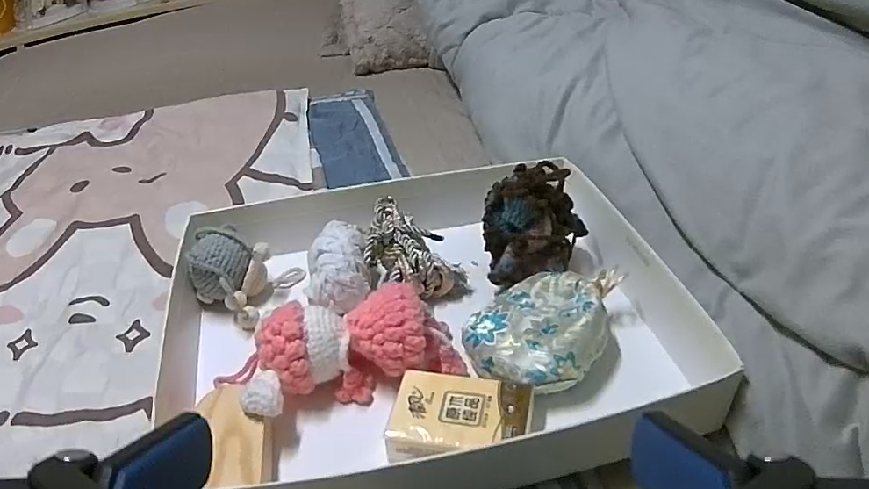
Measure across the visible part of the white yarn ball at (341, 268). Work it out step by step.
Real span: about 4.3 cm
Opposite edges: (307, 266), (369, 270)
Span in pixels = sqrt((369 - 307)^2 + (270 - 266)^2) = 62 px
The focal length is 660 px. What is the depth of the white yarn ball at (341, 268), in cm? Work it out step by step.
Distance = focal length * real span / span in pixels = 660 * 4.3 / 62 = 45.8 cm
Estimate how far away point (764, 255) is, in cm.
34.8
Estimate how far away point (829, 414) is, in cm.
27.5
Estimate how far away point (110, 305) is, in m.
0.480
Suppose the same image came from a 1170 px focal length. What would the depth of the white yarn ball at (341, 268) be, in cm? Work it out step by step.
Distance = focal length * real span / span in pixels = 1170 * 4.3 / 62 = 81.1 cm
